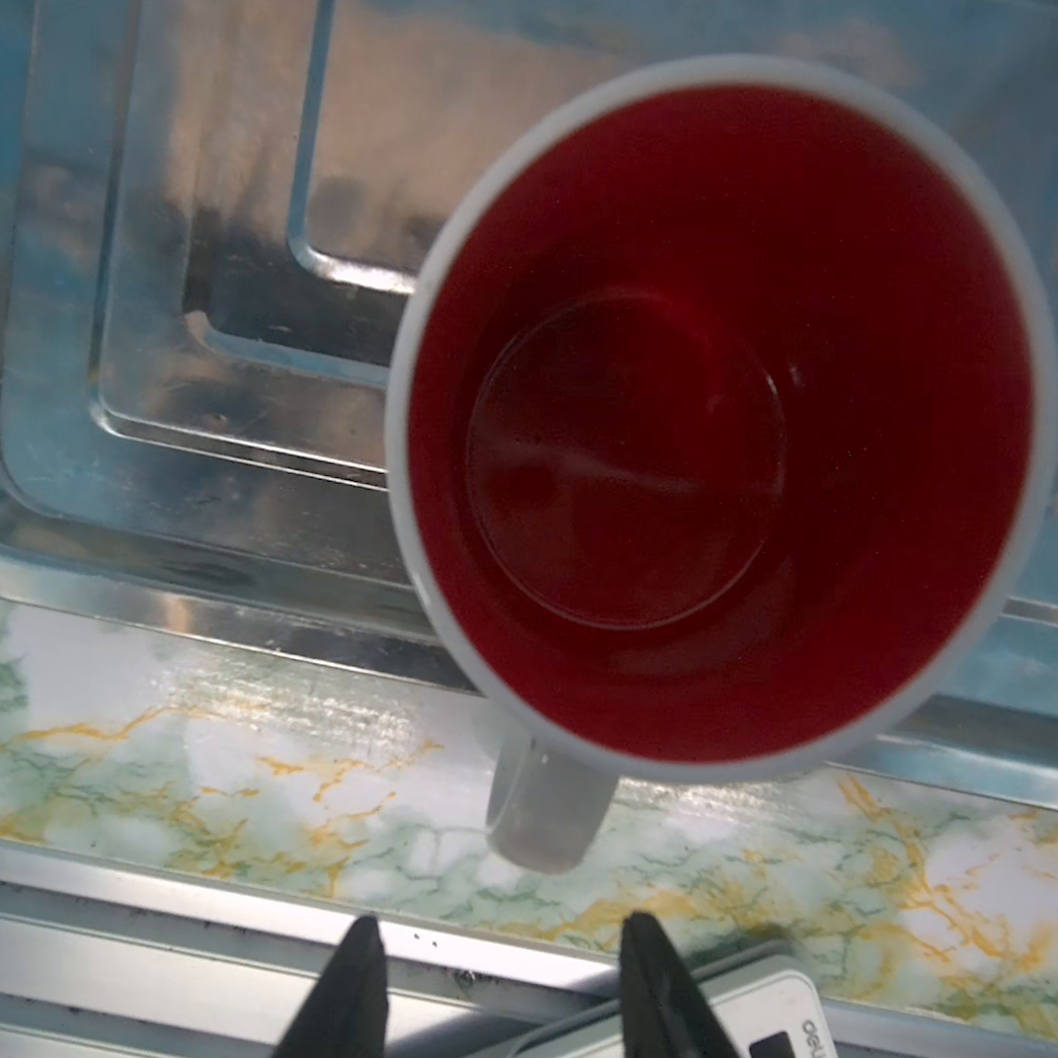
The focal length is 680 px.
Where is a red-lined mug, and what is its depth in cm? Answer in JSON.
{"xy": [726, 389], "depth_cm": 16.2}
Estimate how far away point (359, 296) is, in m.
0.170
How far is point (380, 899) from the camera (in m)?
0.182
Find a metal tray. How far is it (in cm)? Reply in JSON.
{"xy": [193, 157], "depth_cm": 16.8}
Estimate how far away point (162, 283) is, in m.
0.171
